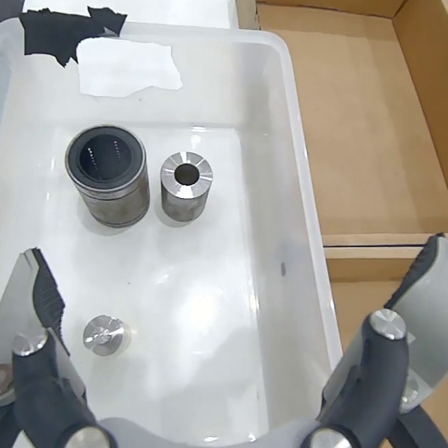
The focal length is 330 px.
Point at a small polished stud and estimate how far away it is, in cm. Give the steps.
Pixel: (103, 336)
Opposite edges: (88, 323), (124, 348)
Size in pixels = √((124 - 88)² + (348 - 323)²) = 44 px
Actual size ≈ 3.3 cm
Distance = focal length × actual size / size in pixels = 330 × 3.3 / 44 = 24.8 cm
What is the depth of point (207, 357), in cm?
25.3
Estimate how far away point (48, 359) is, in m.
0.08
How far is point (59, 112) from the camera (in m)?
0.28
